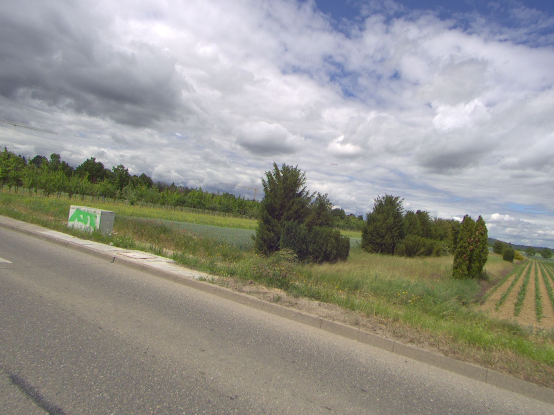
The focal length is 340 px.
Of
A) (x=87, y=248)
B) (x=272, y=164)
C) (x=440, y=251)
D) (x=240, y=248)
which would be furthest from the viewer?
(x=440, y=251)

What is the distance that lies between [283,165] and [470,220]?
11404 mm

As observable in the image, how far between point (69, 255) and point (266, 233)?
11.5m

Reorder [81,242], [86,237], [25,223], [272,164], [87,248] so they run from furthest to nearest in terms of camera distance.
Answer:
[272,164] > [25,223] > [86,237] > [81,242] > [87,248]

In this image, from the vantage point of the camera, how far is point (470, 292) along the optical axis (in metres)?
14.3

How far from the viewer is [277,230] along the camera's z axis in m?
18.4

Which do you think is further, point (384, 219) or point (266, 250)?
point (384, 219)

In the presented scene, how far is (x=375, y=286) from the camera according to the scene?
12422 mm

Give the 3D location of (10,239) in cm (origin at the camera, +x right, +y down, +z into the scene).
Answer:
(-663, 78, 893)

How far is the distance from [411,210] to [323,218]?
783 inches

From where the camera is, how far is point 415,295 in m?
11.5

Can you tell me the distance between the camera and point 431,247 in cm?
3731

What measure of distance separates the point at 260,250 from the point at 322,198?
6.06 m

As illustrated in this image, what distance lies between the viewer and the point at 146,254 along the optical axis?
8470 millimetres

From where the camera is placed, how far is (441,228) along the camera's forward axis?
47.3 m

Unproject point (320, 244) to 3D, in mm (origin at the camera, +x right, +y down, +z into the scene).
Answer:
(2414, 1966, 18745)

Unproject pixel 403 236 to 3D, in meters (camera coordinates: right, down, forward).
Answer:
(12.47, 2.71, 32.83)

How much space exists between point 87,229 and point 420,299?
10.8 m

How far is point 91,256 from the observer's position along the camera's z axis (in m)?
7.93

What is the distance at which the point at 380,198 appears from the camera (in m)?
32.3

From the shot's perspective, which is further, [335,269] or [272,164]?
[272,164]

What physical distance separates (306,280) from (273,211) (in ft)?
20.0

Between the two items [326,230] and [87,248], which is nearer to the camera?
[87,248]
